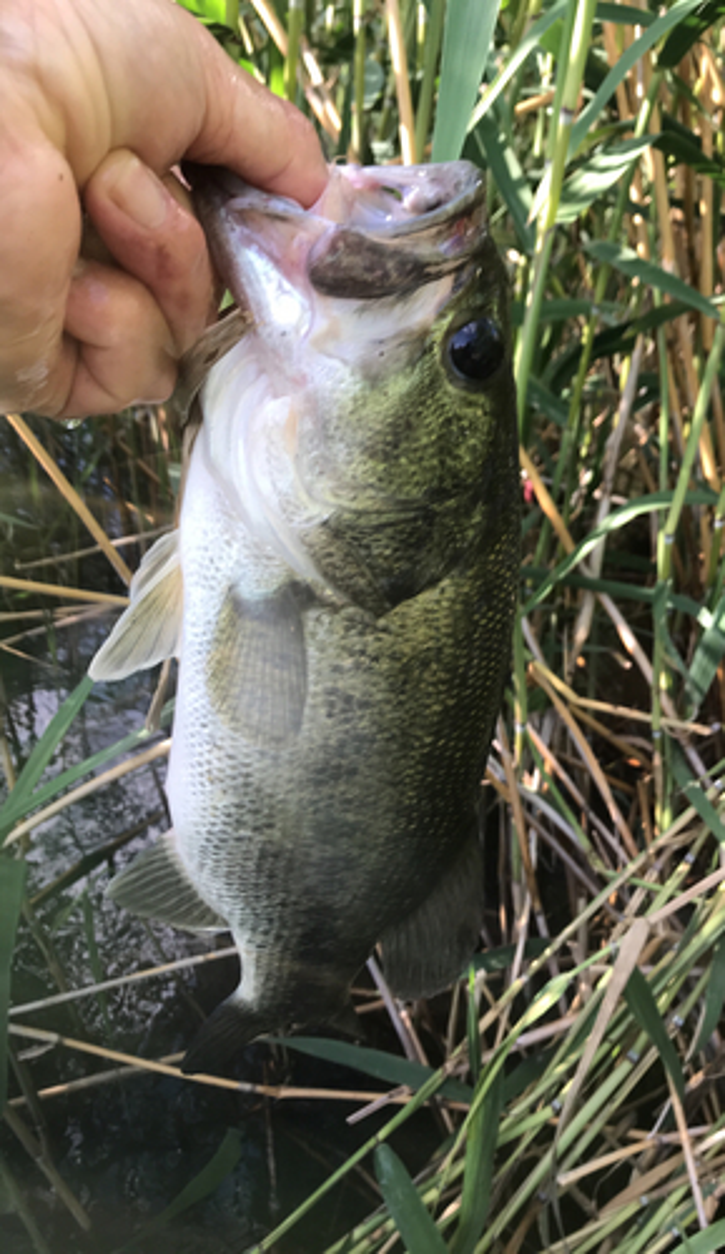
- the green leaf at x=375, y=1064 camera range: 0.425 m
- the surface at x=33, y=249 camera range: 0.264 m
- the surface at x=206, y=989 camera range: 0.570 m
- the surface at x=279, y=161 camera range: 0.300 m
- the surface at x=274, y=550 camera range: 0.313 m
